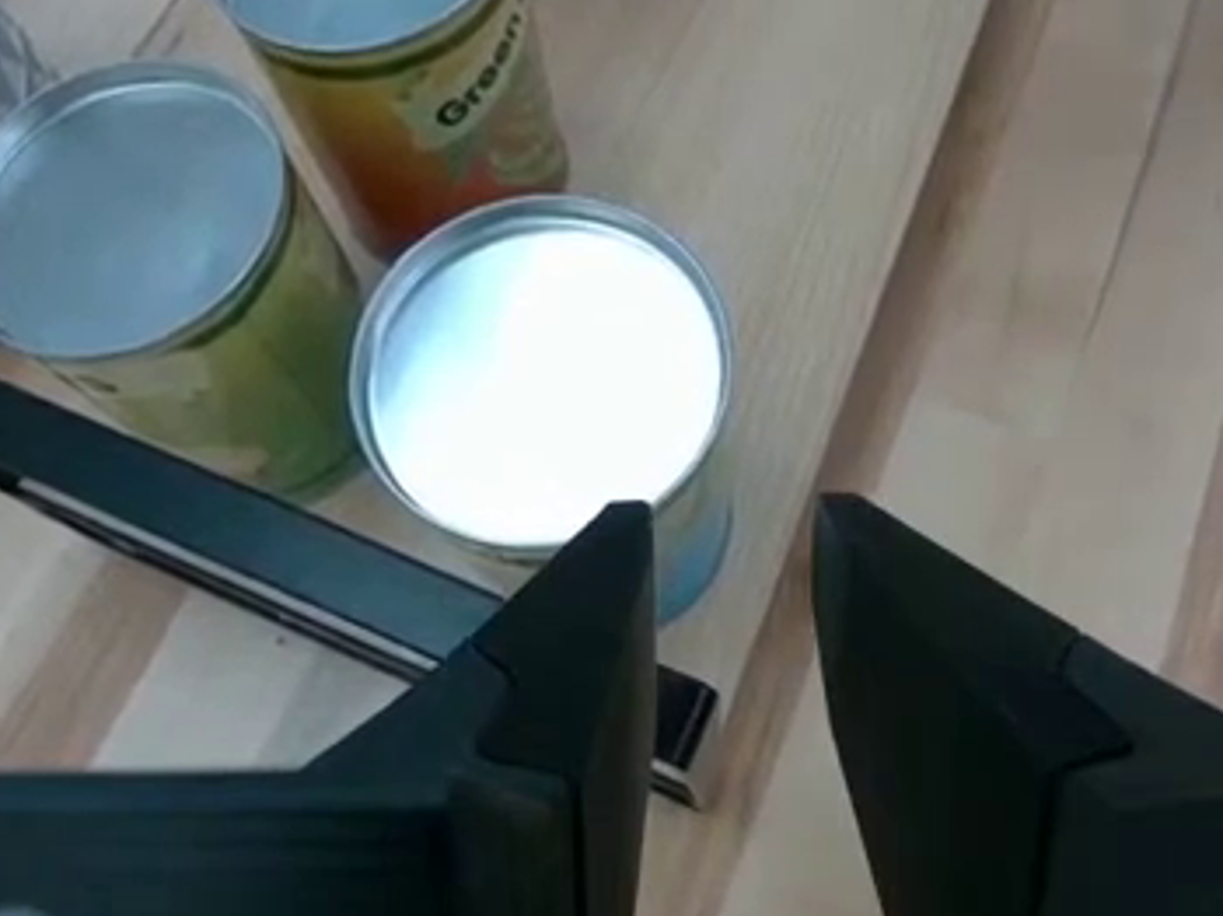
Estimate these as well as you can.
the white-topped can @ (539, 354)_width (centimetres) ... 6.9
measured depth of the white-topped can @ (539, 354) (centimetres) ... 20.8
